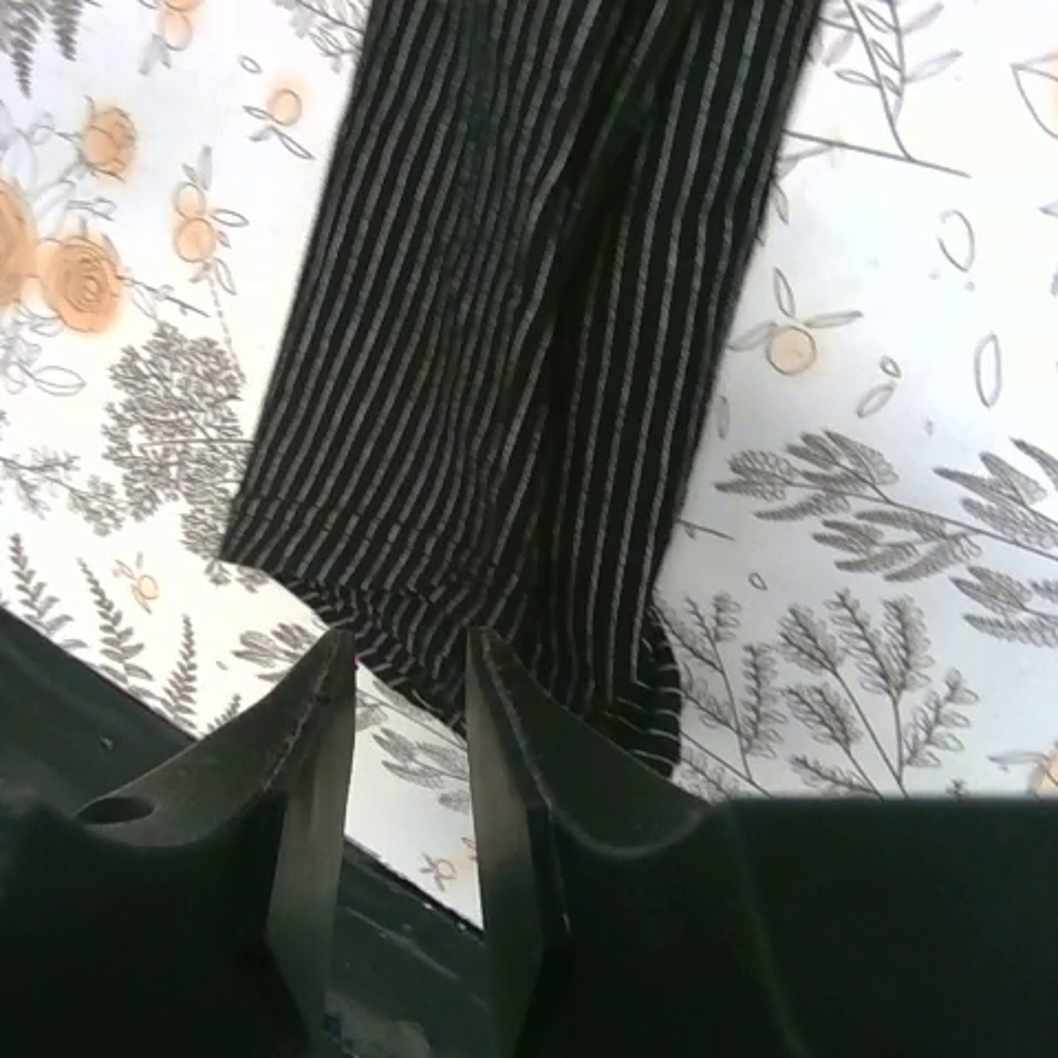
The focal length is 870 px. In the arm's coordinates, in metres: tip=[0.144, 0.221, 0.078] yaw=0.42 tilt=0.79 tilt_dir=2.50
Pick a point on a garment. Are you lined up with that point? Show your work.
Garment: at (541, 210)
Spot straight below the gripper: (524, 575)
Gap right in the picture: about 0.003 m
Gap up in the picture: about 0.080 m
Picture right, in the arm's axes = (cos(yaw), sin(yaw)) = (cos(0.42), sin(0.42)) = (0.913, 0.408)
Picture up, in the arm's axes = (-sin(yaw), cos(yaw)) = (-0.408, 0.913)
Move = gap right * picture right + gap up * picture up = 0.003 * (0.913, 0.408) + 0.080 * (-0.408, 0.913) = (-0.030, 0.074) m
Target = tip + move = (0.144, 0.221) + (-0.030, 0.074) = (0.114, 0.295) m
Length of the move = sqrt((-0.030)^2 + 0.074^2) = 0.080 m
Lined up (within 0.02 m)? 0.080 >= 0.02, so no
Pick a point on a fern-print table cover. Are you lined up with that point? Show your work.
Fern-print table cover: at (12, 225)
Spot straight below the gripper: (524, 575)
Gap right in the picture: about -0.163 m
Gap up in the picture: about 0.088 m
Picture right, in the arm's axes = (cos(yaw), sin(yaw)) = (cos(0.42), sin(0.42)) = (0.913, 0.408)
Picture up, in the arm's axes = (-sin(yaw), cos(yaw)) = (-0.408, 0.913)
Move = gap right * picture right + gap up * picture up = -0.163 * (0.913, 0.408) + 0.088 * (-0.408, 0.913) = (-0.185, 0.014) m
Target = tip + move = (0.144, 0.221) + (-0.185, 0.014) = (-0.041, 0.235) m
Length of the move = sqrt((-0.185)^2 + 0.014^2) = 0.186 m
Lined up (within 0.02 m)? 0.186 >= 0.02, so no
